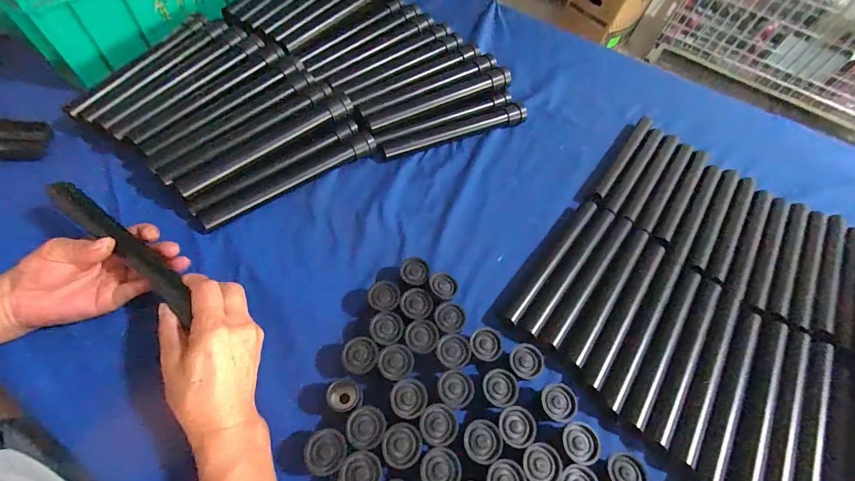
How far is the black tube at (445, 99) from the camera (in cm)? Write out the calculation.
Opposite edges: (367, 123), (509, 73)
Real size ~ 23.5 cm
Size in the image = sqrt((509 - 367)**2 + (123 - 73)**2) = 151 px
Focal length ~ 360 px
Distance = focal length * real size / size in the image = 360 * 23.5 / 151 = 56.0 cm
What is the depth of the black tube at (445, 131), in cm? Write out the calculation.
Opposite edges: (382, 154), (525, 109)
Real size ~ 23.7 cm
Size in the image = sqrt((525 - 382)**2 + (154 - 109)**2) = 150 px
Distance = focal length * real size / size in the image = 360 * 23.7 / 150 = 56.9 cm
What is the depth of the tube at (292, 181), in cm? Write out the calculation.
Opposite edges: (199, 222), (373, 138)
Real size ~ 25.9 cm
Size in the image = sqrt((373 - 199)**2 + (222 - 138)**2) = 193 px
Distance = focal length * real size / size in the image = 360 * 25.9 / 193 = 48.3 cm
